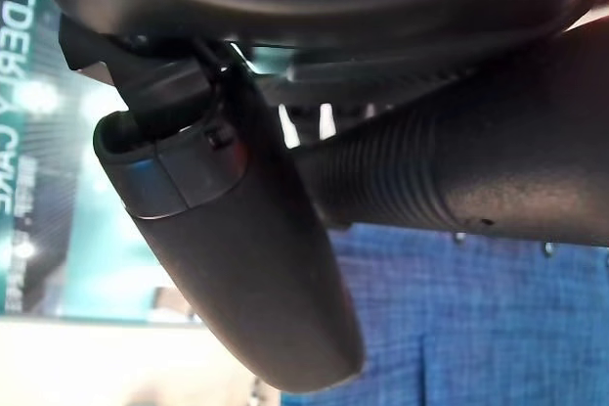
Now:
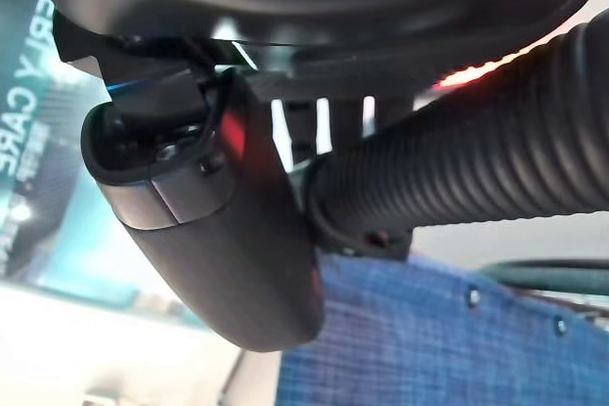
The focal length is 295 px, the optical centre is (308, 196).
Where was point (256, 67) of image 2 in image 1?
on the gripper
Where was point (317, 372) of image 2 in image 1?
hidden
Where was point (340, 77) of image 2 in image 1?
on the gripper
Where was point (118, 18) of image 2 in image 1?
on the gripper
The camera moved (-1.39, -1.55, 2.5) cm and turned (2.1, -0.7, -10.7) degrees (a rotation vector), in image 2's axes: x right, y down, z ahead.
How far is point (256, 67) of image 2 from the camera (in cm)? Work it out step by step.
In image 1: it moves with the camera, so can't triangulate
Depth ≈ 5.6 cm
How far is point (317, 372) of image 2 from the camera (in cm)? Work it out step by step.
In image 1: hidden, so can't triangulate
Depth ≈ 14.4 cm
